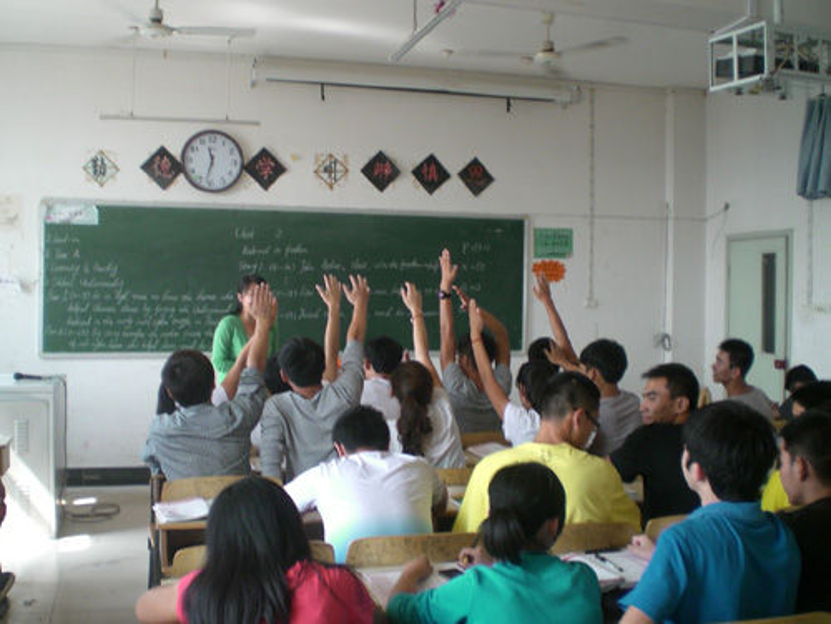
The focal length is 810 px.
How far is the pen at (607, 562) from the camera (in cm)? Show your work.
Edge pixels: (596, 553), (621, 572)
Real size across the line of sight ~ 8.6 cm
Size in the image = sqrt((621 - 596)**2 + (572 - 553)**2) = 31 px
Distance = focal length * real size / size in the image = 810 * 8.6 / 31 = 224.7 cm
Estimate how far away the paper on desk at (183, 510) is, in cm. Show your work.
Edge pixels: (153, 509), (212, 503)
Real size across the line of sight ~ 19.8 cm
Size in the image = sqrt((212 - 153)**2 + (509 - 503)**2) = 59 px
Distance = focal length * real size / size in the image = 810 * 19.8 / 59 = 271.8 cm
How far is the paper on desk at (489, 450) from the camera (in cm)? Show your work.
Edge pixels: (468, 454), (504, 444)
Real size across the line of sight ~ 16.6 cm
Size in the image = sqrt((504 - 468)**2 + (454 - 444)**2) = 37 px
Distance = focal length * real size / size in the image = 810 * 16.6 / 37 = 363.4 cm
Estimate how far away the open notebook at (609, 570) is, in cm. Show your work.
Edge pixels: (560, 556), (647, 563)
Real size across the line of sight ~ 23.5 cm
Size in the image = sqrt((647 - 560)**2 + (563 - 556)**2) = 87 px
Distance = focal length * real size / size in the image = 810 * 23.5 / 87 = 218.8 cm
